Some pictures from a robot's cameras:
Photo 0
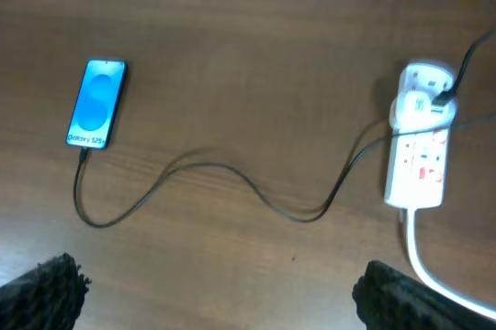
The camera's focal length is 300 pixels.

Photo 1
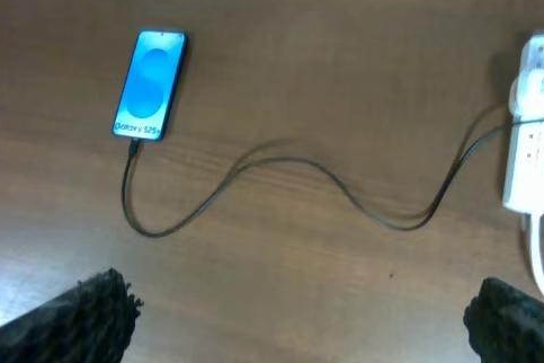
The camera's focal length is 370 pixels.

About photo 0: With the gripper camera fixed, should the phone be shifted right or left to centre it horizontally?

right

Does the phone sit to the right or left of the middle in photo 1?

left

